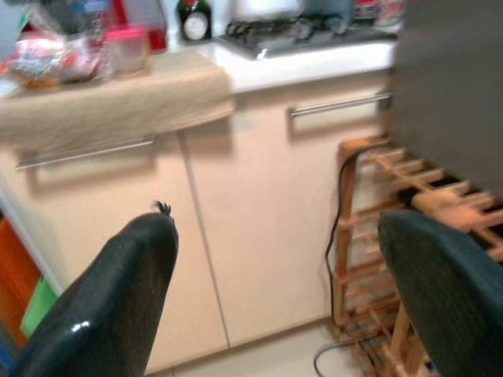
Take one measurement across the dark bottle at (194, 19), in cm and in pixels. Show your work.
Real size ≈ 8.8 cm
Opposite edges: (179, 20), (211, 19)
Size in pixels = √((211 - 179)² + (20 - 19)²) = 32 px
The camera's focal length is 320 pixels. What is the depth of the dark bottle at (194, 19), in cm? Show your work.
Distance = focal length · real size / size in pixels = 320 · 8.8 / 32 = 88.0 cm
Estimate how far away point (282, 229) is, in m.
0.699
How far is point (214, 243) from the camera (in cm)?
67.0
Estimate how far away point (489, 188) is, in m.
0.428
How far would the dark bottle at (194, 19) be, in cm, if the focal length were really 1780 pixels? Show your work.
Distance = focal length · real size / size in pixels = 1780 · 8.8 / 32 = 489.5 cm
